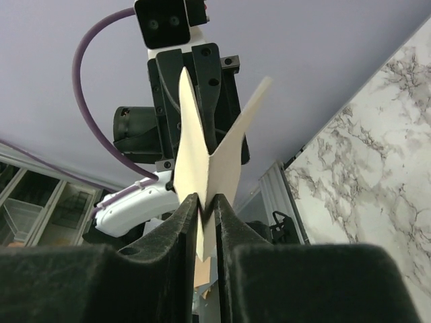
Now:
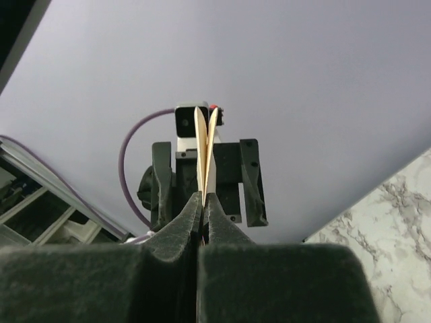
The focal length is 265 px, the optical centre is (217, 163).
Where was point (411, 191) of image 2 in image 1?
[423, 64]
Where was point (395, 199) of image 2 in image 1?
[403, 79]
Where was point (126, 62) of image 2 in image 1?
out of view
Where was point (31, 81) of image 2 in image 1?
out of view
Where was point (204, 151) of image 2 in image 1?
moved
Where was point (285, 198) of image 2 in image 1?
[273, 108]
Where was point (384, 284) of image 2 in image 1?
[396, 184]
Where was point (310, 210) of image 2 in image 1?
[303, 114]
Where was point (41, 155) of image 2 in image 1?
out of view
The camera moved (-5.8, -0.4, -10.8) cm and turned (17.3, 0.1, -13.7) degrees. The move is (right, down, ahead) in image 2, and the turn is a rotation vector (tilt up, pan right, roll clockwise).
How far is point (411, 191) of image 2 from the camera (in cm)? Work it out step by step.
In image 1: (423, 64)
Lens distortion: small
Without the rotation = (423, 64) rotated by (-17.3, -0.1, 13.7) degrees = (422, 196)
Disparity in x = 422 − 411 = 11 px
Pixels from centre = 422 − 217 = 205 px
Depth = (focal length × move right − pixels from centre × move ahead) ÷ disparity = (265 × (-5.8) − 205 × (-10.8)) ÷ 11 = (-1537 − (-2214)) ÷ 11 = 677 ÷ 11 = 61.5 cm
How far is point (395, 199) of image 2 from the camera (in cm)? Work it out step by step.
In image 1: (403, 79)
Lens distortion: small
Without the rotation = (403, 79) rotated by (-17.3, -0.1, 13.7) degrees = (403, 206)
Disparity in x = 403 − 395 = 8 px, too small to triangulate
Depth ≈ 62.5 cm
